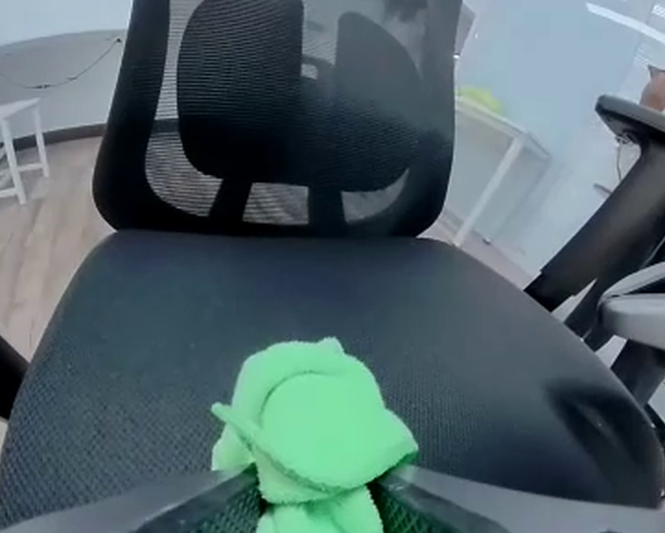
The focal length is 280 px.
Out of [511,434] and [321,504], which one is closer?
[321,504]

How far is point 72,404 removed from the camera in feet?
0.30

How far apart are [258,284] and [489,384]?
194 mm

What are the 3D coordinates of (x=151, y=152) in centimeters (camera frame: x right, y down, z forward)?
(-19.2, -13.3, 26.9)

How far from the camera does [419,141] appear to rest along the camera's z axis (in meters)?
0.40

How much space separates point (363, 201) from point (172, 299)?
33.1 cm

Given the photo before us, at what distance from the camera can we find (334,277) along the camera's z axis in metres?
0.26

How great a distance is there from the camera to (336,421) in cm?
9.0

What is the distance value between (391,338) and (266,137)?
27.6 centimetres

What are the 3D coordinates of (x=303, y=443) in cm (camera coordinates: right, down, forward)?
(-1.0, 6.0, 8.1)

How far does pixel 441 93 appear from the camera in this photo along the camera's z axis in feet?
1.29

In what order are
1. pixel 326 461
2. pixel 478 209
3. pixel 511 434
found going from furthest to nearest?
pixel 478 209, pixel 511 434, pixel 326 461

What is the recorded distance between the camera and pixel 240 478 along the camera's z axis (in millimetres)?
75

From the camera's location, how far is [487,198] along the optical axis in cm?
159.6

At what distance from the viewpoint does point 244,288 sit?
208 millimetres

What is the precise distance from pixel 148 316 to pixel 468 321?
0.857ft

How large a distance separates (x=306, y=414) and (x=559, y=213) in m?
2.29

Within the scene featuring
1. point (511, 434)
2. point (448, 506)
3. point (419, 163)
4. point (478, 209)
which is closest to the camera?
point (448, 506)

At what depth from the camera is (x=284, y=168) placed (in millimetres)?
365

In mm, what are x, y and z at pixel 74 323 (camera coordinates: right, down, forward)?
(-159, 27, 129)

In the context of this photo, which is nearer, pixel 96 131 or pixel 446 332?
pixel 446 332

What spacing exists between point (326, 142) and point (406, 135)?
11.8cm

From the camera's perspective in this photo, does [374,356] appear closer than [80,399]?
No
